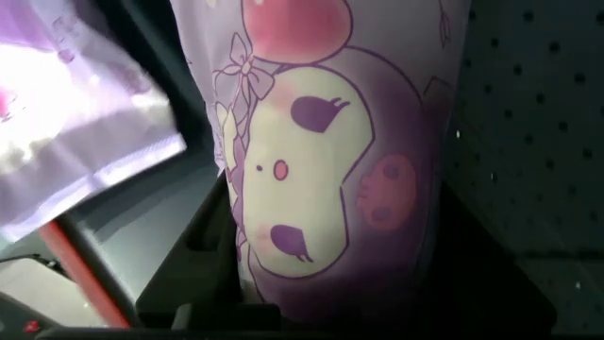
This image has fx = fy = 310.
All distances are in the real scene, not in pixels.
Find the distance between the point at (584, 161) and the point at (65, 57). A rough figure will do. Best guess: 0.31 m.
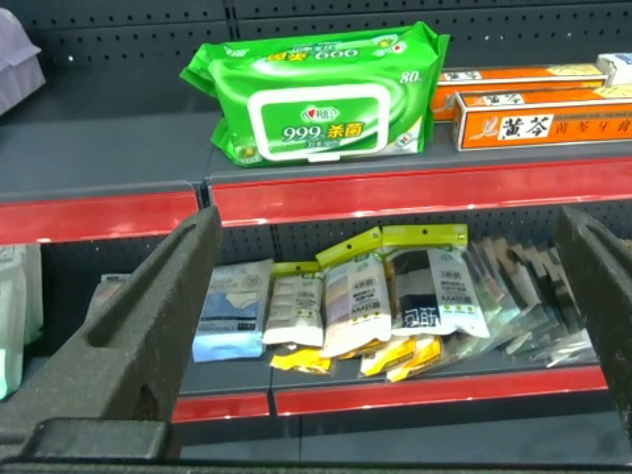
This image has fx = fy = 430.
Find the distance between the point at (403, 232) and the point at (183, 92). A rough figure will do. Best guess: 0.43 m.
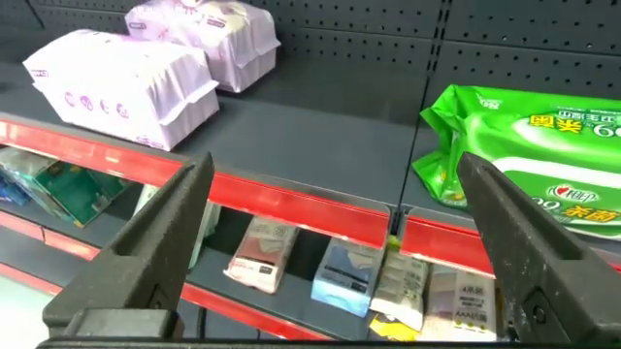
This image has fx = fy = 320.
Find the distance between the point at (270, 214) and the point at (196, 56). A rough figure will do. Best guess: 0.20 m.
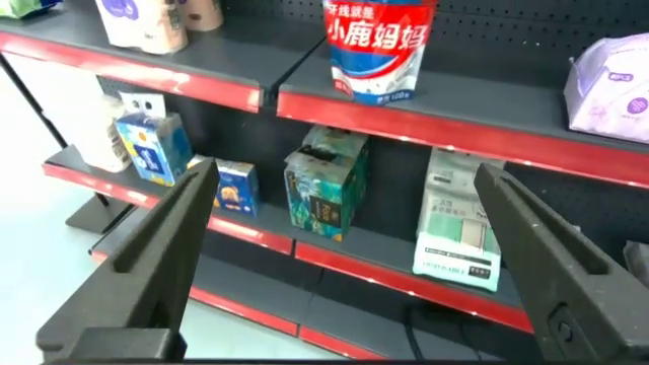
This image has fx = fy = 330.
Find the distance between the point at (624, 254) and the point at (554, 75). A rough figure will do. Best guess: 0.49 m.
